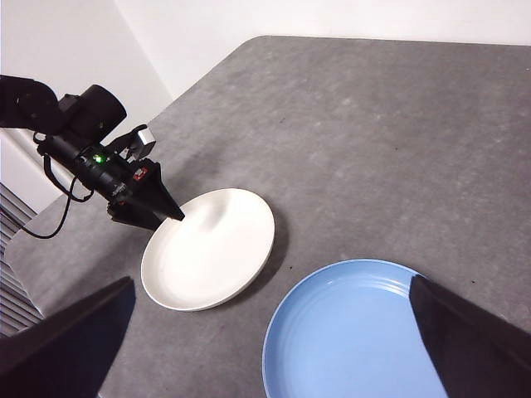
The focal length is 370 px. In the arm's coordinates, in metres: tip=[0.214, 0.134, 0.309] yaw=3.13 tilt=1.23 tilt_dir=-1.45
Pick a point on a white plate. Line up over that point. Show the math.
White plate: at (202, 259)
Going straight down, the gripper lands: below the image
Error right in the image ~ -0.200 m
Error up in the image ~ 0.260 m
Image right, in the arm's axes = (cos(yaw), sin(yaw)) = (cos(3.13), sin(3.13)) = (-1.000, 0.012)
Image up, in the arm's axes = (-sin(yaw), cos(yaw)) = (-0.012, -1.000)
Move = error right * image right + error up * image up = -0.200 * (-1.000, 0.012) + 0.260 * (-0.012, -1.000) = (0.197, -0.262) m
New position = tip + move = (0.214, 0.134) + (0.197, -0.262) = (0.411, -0.128) m
Distance to move = sqrt(0.197**2 + (-0.262)**2) = 0.328 m
Lined up before moving (within 0.02 m)? 0.328 >= 0.02, so no
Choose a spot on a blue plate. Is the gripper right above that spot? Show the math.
Blue plate: at (343, 339)
Going straight down, the gripper lands: below the image
Error right in the image ~ -0.021 m
Error up in the image ~ 0.119 m
Image right, in the arm's axes = (cos(yaw), sin(yaw)) = (cos(3.13), sin(3.13)) = (-1.000, 0.012)
Image up, in the arm's axes = (-sin(yaw), cos(yaw)) = (-0.012, -1.000)
Move = error right * image right + error up * image up = -0.021 * (-1.000, 0.012) + 0.119 * (-0.012, -1.000) = (0.020, -0.119) m
New position = tip + move = (0.214, 0.134) + (0.020, -0.119) = (0.234, 0.015) m
Distance to move = sqrt(0.020**2 + (-0.119)**2) = 0.121 m
Lined up (within 0.02 m)? 0.121 >= 0.02, so no
